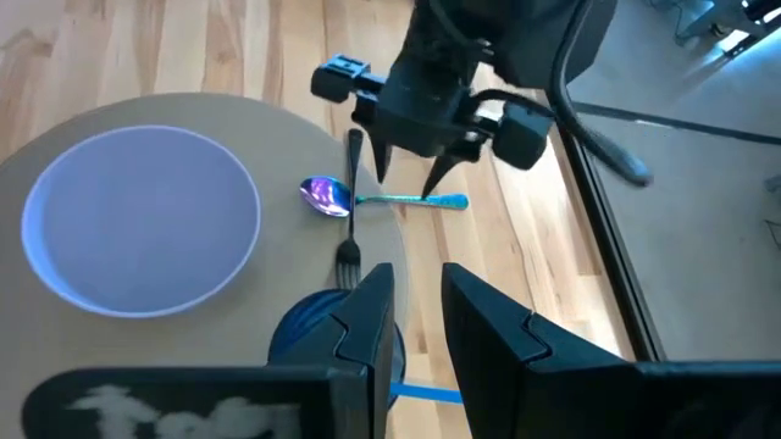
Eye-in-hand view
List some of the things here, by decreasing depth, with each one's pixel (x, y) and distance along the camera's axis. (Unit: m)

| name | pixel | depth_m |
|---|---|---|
| iridescent spoon | [328, 195] | 0.395 |
| black fork | [348, 272] | 0.393 |
| light purple plate | [142, 221] | 0.336 |
| round beige placemat | [42, 337] | 0.292 |
| dark blue cup | [300, 318] | 0.247 |

